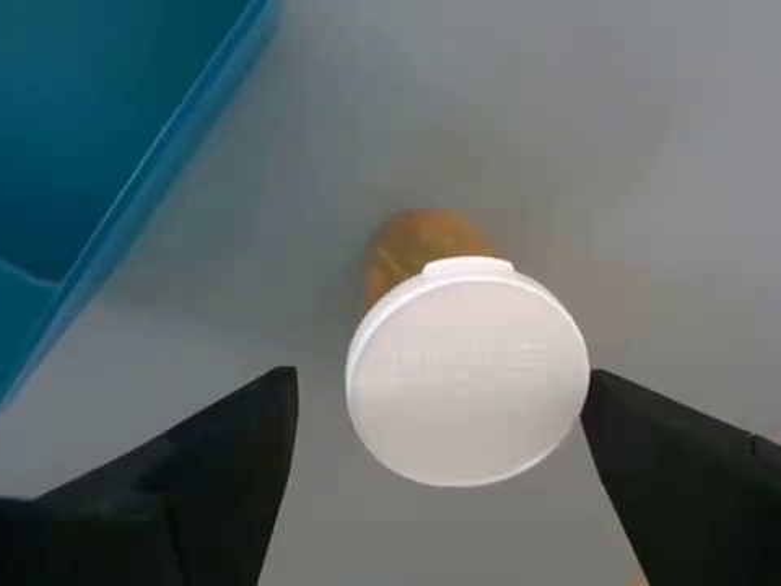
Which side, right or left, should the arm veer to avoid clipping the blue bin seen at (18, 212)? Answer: Right
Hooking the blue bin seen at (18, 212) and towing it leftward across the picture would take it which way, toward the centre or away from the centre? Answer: Away from the centre
